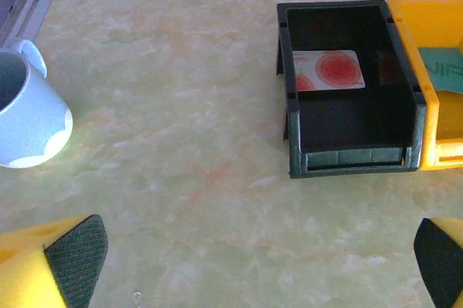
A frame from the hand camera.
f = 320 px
Q: Distance from the pale blue mug at (33, 118) to the black bin at (366, 129)?
A: 327 mm.
Q: For my lab report, what is the width of the black bin?
A: 119 mm.
Q: Is the black bin nearer the camera than the pale blue mug, or is it the reverse?
A: The pale blue mug.
